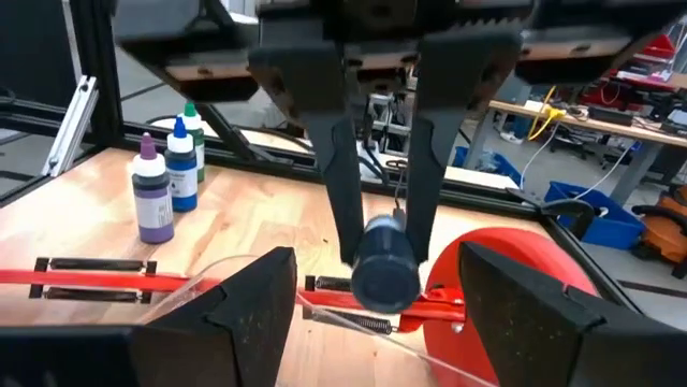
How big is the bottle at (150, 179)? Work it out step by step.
True size ≈ 12.3 cm
Edge pixels: (146, 133), (157, 244)
Apparent size = √((157 − 146)² + (244 − 133)²) = 112 px
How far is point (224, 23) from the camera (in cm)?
12.8
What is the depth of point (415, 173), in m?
0.120
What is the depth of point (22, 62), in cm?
234.2
